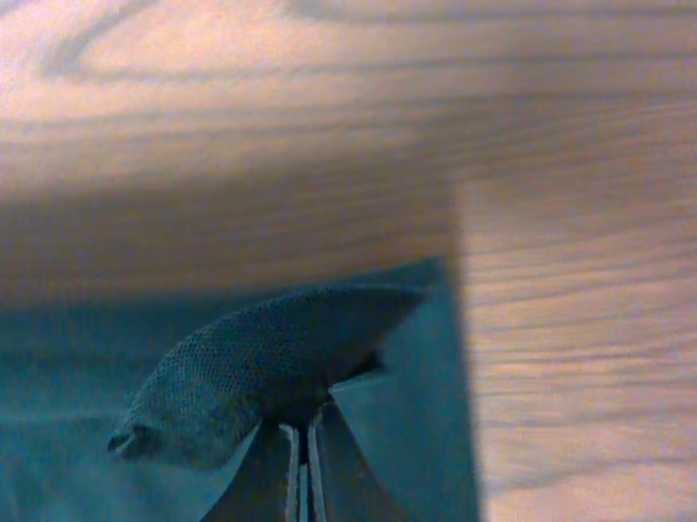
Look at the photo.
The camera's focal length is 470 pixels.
point (28, 202) camera range: 0.24 m.
est. distance point (553, 345) to point (28, 202): 0.27 m.
point (121, 190) depth value: 0.23 m.
point (128, 193) range from camera: 0.23 m.
line length point (23, 135) to point (121, 190): 0.07 m.
viewer distance to point (23, 135): 0.24 m.
